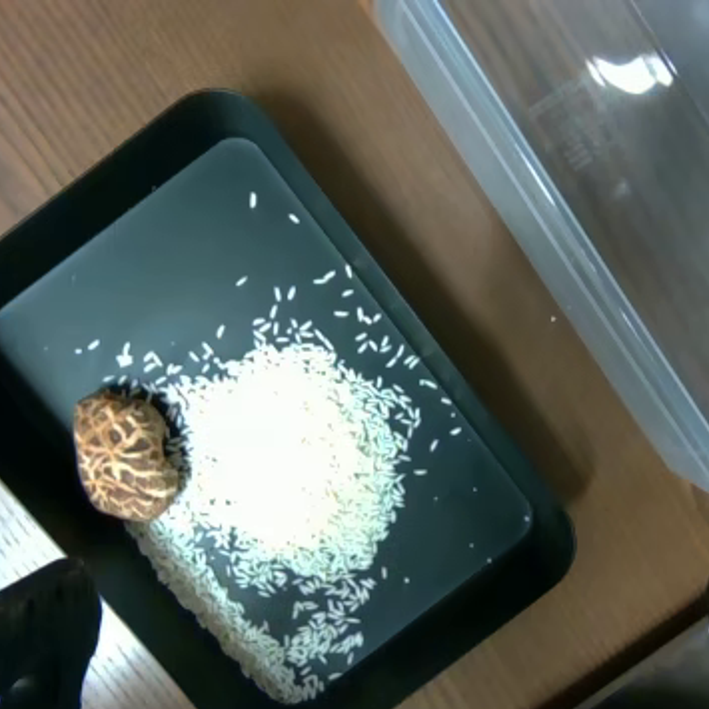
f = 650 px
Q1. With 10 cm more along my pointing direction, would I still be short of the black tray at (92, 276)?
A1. yes

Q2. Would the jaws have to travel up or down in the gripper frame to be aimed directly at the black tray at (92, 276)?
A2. down

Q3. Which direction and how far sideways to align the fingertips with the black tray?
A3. 15.1 cm left

